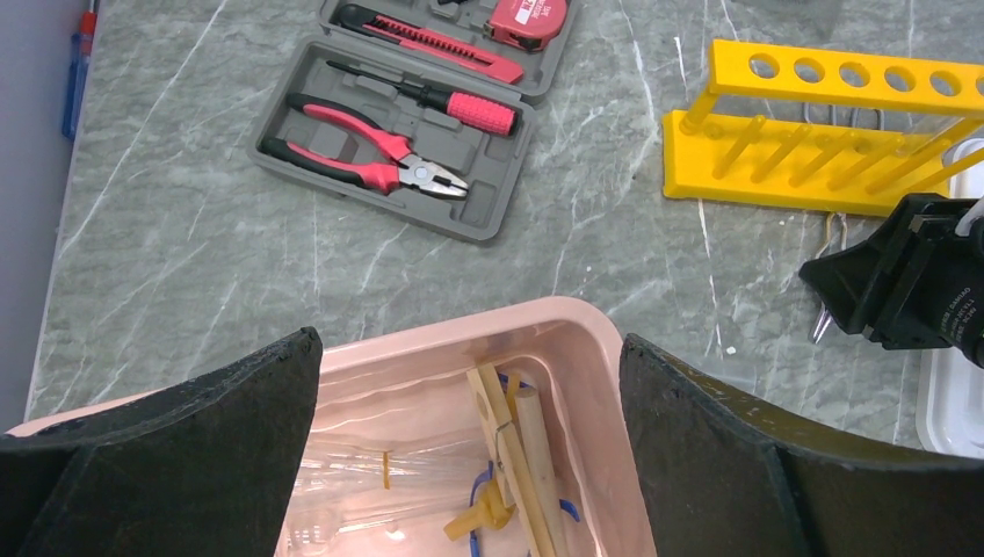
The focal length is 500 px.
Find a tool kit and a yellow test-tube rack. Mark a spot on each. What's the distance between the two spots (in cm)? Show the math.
Tool kit: pixel (395, 124), depth ≈ 39.9 cm
Yellow test-tube rack: pixel (760, 161), depth ≈ 40.8 cm
Difference across the image ≈ 29.9 cm
Depth difference = 40.8 - 39.9 = 0.9 cm
Total distance = √(difference across the image² + depth difference²) = √(29.9² + 0.9²) = 29.9 cm
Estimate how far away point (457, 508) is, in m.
0.345
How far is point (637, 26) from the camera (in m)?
0.456
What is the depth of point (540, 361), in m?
0.340
